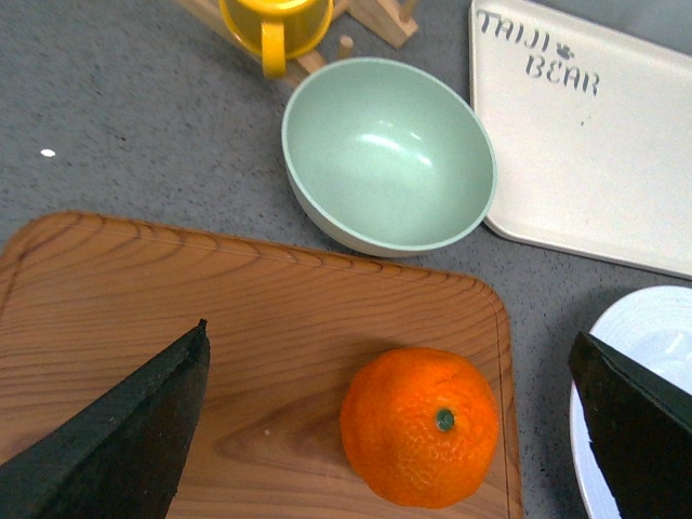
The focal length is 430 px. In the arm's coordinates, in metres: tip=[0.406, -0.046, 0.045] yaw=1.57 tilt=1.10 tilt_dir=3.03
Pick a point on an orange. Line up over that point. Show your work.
Orange: pixel (420, 426)
Where the gripper would land: (295, 449)
Offset right in the picture ~ 0.042 m
Offset up in the picture ~ 0.001 m
Picture right, in the arm's axes = (cos(yaw), sin(yaw)) = (cos(1.57), sin(1.57)) = (0.001, 1.000)
Picture up, in the arm's axes = (-sin(yaw), cos(yaw)) = (-1.000, 0.001)
Move = offset right * picture right + offset up * picture up = 0.042 * (0.001, 1.000) + 0.001 * (-1.000, 0.001) = (-0.001, 0.042) m
Target = tip + move = (0.406, -0.046) + (-0.001, 0.042) = (0.405, -0.004) m
Distance to move = sqrt((-0.001)**2 + 0.042**2) = 0.042 m
Already lined up (within 0.02 m)? 0.042 >= 0.02, so no
